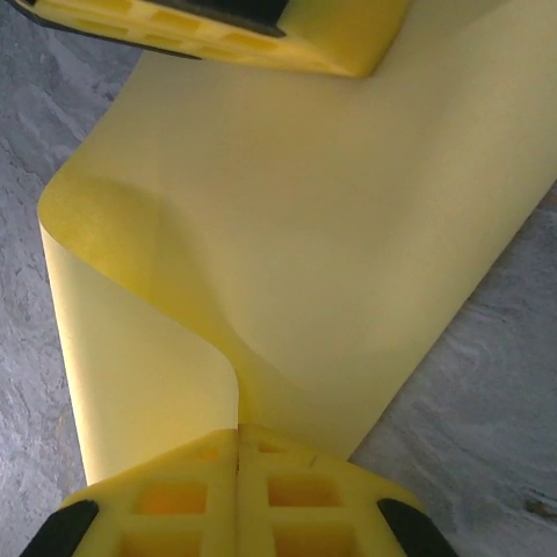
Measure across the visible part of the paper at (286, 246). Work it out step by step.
True size ~ 12.1 cm
Opposite edges: (51, 289), (538, 201)
Apparent size = sqrt((538 - 51)**2 + (289 - 201)**2) = 495 px
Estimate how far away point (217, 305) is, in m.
0.10
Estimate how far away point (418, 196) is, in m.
0.08
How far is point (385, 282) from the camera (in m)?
0.09
